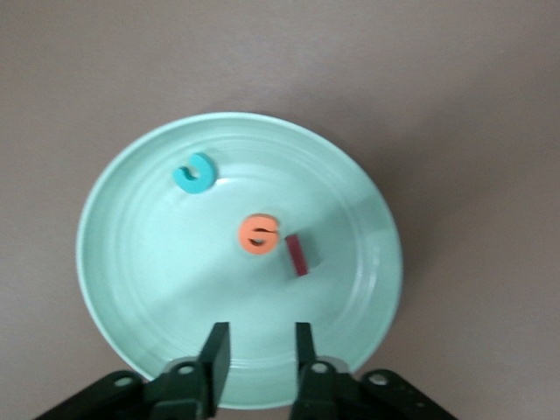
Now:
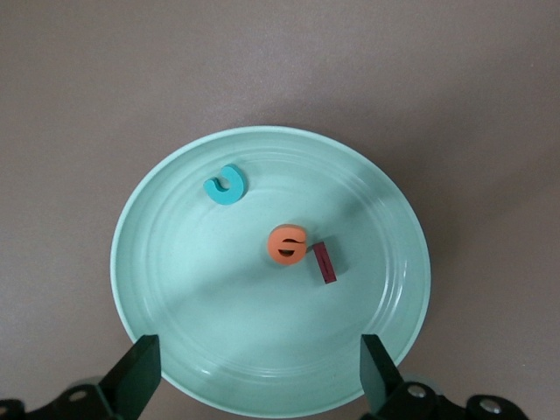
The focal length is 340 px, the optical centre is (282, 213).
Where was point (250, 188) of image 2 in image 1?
[220, 177]
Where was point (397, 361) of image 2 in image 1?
[368, 349]
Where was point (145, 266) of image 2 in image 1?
[115, 257]
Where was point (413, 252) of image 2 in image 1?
[385, 241]
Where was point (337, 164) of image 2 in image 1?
[307, 151]
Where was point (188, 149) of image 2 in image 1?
[153, 136]
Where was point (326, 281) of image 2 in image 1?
[299, 273]
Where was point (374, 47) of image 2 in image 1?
[344, 32]
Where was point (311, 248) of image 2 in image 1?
[284, 239]
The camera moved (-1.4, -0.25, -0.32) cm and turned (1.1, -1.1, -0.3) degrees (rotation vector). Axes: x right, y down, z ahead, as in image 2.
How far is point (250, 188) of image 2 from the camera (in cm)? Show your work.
Same point in image 1: (220, 177)
Lens distortion: small
Corrected for the turn = (220, 177) rotated by (-1.1, 1.1, 0.3) degrees = (227, 183)
Disparity in x = 227 - 250 = -23 px
Pixels from centre = 227 - 282 = -55 px
Depth = (focal length * move right - pixels from centre * move ahead) / disparity = (340 * (-1.4) - (-55) * (-0.32)) / (-23) = (-476 - 17.6) / (-23) = -493.6 / (-23) = 21.5 cm
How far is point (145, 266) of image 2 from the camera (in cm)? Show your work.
Same point in image 1: (115, 257)
Lens distortion: small
Corrected for the turn = (115, 257) rotated by (-1.1, 1.1, 0.3) degrees = (122, 262)
Disparity in x = 122 - 145 = -23 px
Pixels from centre = 122 - 282 = -160 px
Depth = (focal length * move right - pixels from centre * move ahead) / disparity = (340 * (-1.4) - (-160) * (-0.32)) / (-23) = (-476 - 51.2) / (-23) = -527.2 / (-23) = 22.9 cm
